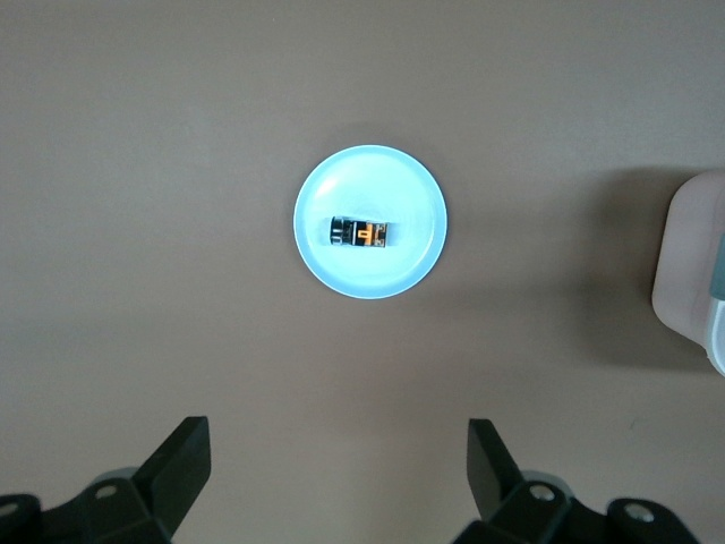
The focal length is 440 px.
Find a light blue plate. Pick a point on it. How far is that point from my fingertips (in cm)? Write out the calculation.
Where the fingertips would meet: at (338, 442), depth ≈ 16.4 cm
Light blue plate: at (376, 184), depth ≈ 53.4 cm
Ahead = object depth − fingertip depth = 53.4 − 16.4 = 37.0 cm
Right of the fingertips ≈ 2.3 cm
Down from the fingertips ≈ -17.5 cm
Total distance = √(ahead² + right² + down²) = √(37.0² + 2.3² + (-17.5)²) = 41.0 cm
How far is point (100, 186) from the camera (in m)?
0.550
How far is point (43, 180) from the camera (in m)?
0.550
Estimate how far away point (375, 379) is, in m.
0.590
